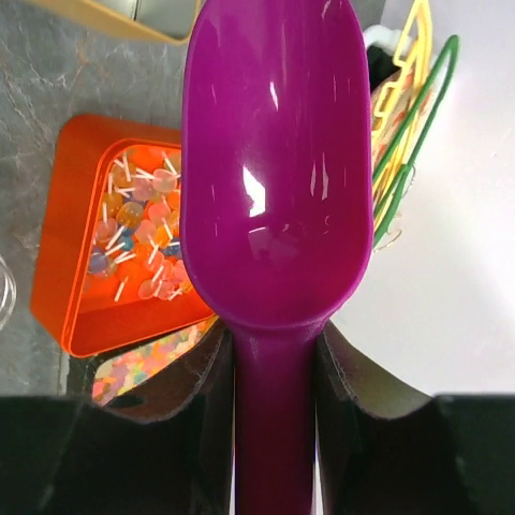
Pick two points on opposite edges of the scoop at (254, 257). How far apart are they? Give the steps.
Actual size ≈ 5.4 cm
Edges: (184, 257), (368, 257)
Size in the image = 368 − 184 = 184 px
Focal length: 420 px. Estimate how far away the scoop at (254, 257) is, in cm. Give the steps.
Distance = focal length × actual size ÷ size in the image = 420 × 5.4 ÷ 184 = 12.3 cm
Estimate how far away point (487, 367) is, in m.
0.627
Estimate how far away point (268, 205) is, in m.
0.131
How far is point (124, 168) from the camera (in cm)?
33.8
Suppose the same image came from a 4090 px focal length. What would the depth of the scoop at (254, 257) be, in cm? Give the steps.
Distance = focal length × actual size ÷ size in the image = 4090 × 5.4 ÷ 184 = 120.0 cm
